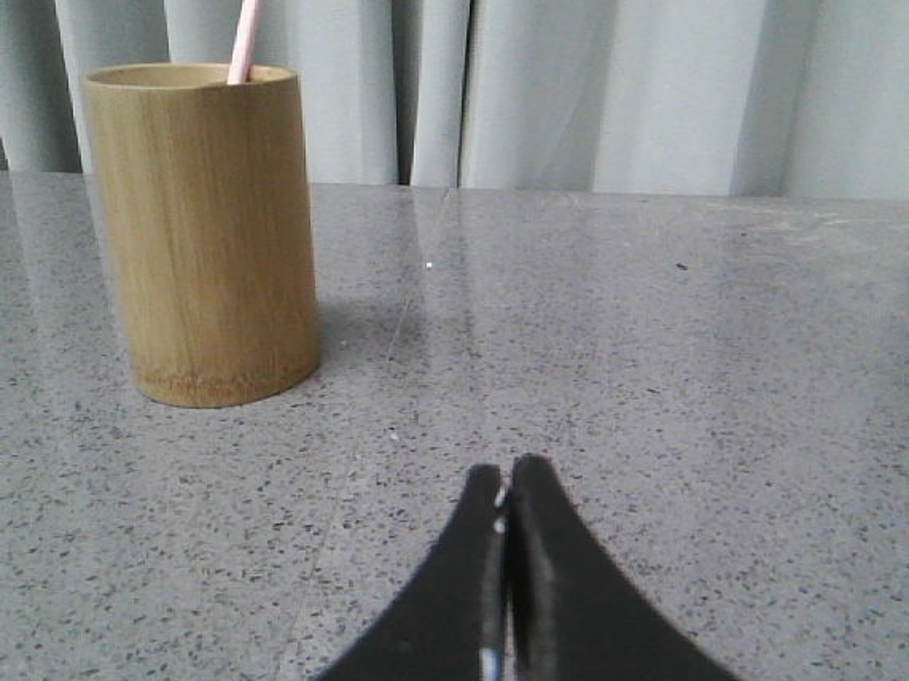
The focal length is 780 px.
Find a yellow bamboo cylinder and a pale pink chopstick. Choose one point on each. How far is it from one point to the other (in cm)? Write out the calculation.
Yellow bamboo cylinder: at (199, 156), depth ≈ 28.1 cm
Pale pink chopstick: at (249, 26), depth ≈ 33.8 cm
Difference in the image plane ≈ 6.7 cm
Depth difference = 33.8 − 28.1 = 5.7 cm
Straight-line distance = √(difference in the image plane² + depth difference²) = √(6.7² + 5.7²) = 8.8 cm
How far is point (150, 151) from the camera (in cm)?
27.7
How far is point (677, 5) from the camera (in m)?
0.636
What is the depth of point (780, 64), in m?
0.649
